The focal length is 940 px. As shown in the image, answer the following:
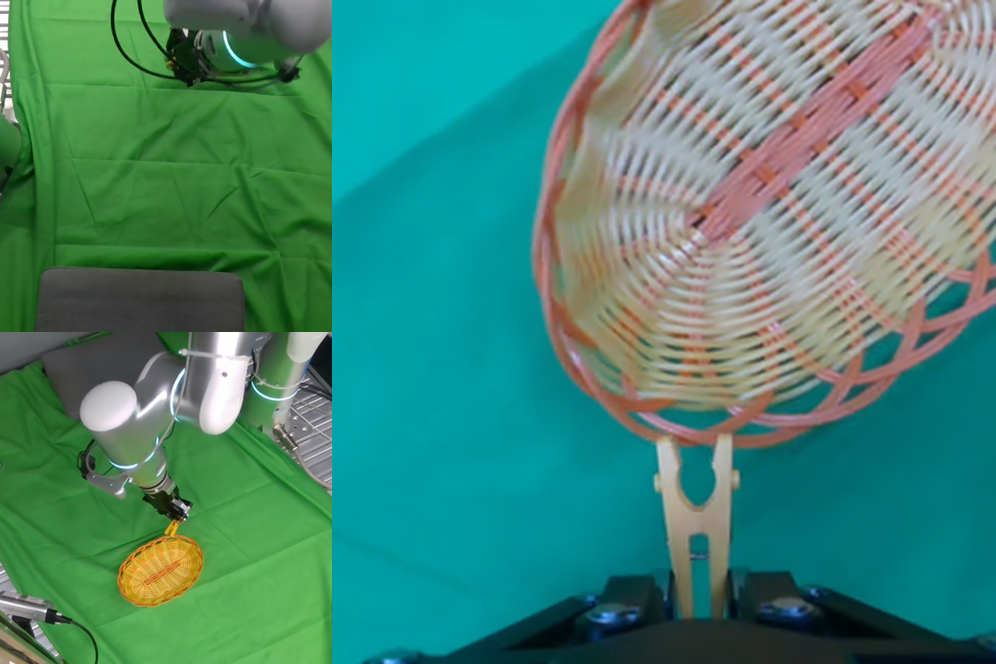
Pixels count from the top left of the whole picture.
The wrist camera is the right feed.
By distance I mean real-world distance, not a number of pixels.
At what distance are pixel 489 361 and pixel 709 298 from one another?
0.072 metres

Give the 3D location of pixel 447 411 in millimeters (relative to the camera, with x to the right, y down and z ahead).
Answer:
(-67, 25, 299)

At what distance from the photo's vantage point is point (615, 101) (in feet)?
0.859

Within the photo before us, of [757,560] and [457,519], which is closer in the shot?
[457,519]

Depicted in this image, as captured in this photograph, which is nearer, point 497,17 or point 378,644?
point 497,17

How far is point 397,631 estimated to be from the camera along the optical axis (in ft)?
1.041

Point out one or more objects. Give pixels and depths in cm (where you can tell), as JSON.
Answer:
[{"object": "tiny yellow-orange plastic clip", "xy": [693, 515]}, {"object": "oval yellow woven wicker basket", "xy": [847, 172], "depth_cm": 30.2}]

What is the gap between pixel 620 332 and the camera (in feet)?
0.928

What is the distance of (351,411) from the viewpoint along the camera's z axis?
29.0cm

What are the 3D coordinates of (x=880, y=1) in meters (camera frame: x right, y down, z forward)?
(0.066, -0.101, 0.285)

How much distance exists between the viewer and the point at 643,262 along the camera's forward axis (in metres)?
0.290

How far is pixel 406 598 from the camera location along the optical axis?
0.315 m

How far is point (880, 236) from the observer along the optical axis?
1.022 feet

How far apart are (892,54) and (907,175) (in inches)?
1.55

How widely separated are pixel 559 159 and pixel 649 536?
0.149 m

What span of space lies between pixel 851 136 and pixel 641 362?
0.100 m

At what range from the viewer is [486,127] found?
274 mm

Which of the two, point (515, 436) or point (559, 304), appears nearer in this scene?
point (559, 304)
